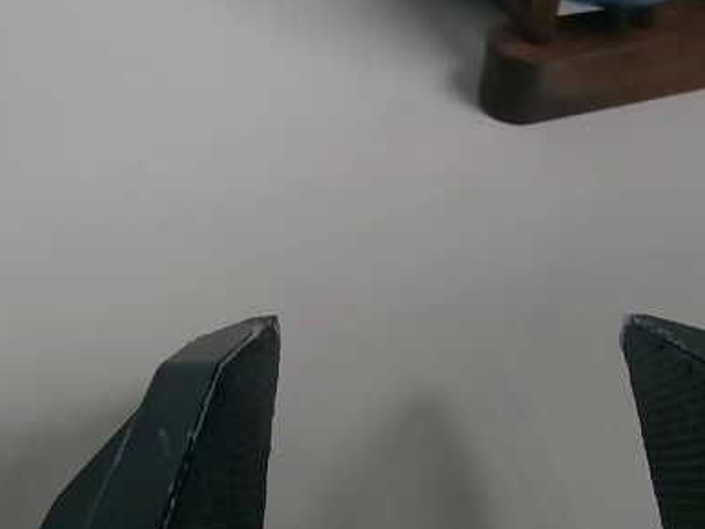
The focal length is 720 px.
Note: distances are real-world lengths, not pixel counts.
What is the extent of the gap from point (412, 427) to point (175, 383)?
0.06 meters

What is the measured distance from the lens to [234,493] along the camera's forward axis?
0.08 meters

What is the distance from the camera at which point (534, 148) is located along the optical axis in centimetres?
18.6

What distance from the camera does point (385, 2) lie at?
0.24 metres

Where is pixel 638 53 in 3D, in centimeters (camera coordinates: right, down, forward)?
(7.9, -5.9, 19.7)

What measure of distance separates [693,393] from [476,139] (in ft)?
0.39

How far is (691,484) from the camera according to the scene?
0.08m

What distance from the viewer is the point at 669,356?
0.09 m

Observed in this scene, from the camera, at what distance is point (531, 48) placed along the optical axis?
7.61 inches

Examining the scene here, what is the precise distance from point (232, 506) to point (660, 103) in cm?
18.0

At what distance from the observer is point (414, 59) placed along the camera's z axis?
214 millimetres

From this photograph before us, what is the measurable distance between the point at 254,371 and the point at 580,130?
0.13m

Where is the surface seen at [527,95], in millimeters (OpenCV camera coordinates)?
(47, -45, 191)

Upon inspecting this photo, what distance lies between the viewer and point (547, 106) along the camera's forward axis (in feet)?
0.63

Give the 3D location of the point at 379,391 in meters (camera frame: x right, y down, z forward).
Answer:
(0.005, 0.022, 0.125)

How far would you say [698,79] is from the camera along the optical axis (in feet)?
0.69
